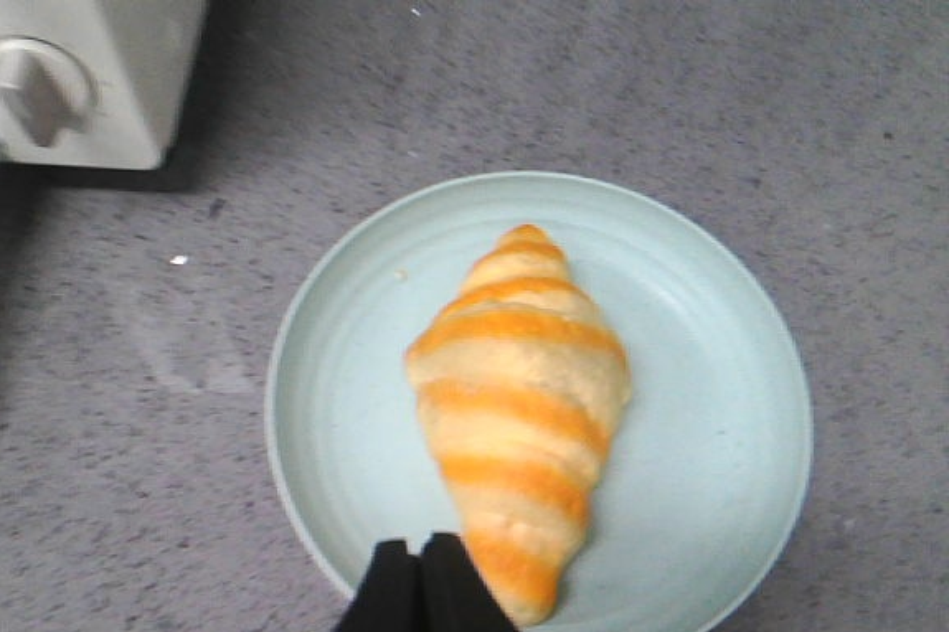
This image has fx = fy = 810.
How much is the width of the golden striped bread at (517, 372) (cm)? Answer: 7.8
wondering how long the golden striped bread at (517, 372) is
I need it in cm. Answer: 11.5
